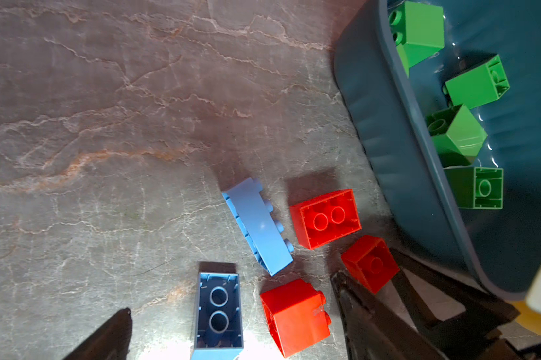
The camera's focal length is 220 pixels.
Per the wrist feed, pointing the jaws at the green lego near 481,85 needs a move up.
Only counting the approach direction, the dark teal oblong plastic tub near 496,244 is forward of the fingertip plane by 3.9 inches.
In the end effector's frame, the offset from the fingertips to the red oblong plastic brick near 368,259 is 4.2 inches to the right, 1.5 inches down and 3.1 inches forward.
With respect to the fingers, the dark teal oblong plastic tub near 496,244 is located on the right.
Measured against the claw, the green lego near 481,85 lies right.
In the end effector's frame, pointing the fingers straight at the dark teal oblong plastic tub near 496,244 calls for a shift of 9.4 inches to the right and 1.7 inches down.
